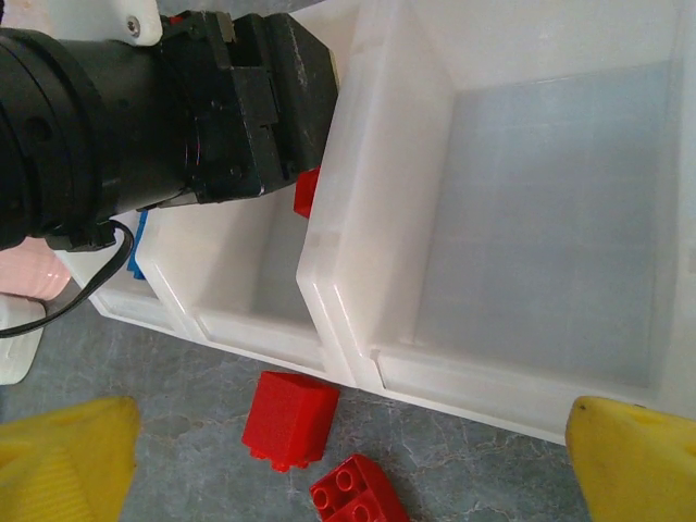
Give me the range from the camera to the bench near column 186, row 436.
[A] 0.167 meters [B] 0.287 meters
B
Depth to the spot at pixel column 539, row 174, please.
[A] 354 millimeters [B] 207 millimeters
B
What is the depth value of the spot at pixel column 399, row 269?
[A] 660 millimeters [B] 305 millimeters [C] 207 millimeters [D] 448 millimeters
C
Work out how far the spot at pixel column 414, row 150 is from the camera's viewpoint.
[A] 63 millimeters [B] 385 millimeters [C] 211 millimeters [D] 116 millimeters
C
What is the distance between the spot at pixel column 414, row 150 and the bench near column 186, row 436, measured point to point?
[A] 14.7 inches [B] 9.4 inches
B
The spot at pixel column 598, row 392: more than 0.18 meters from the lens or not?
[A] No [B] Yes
A
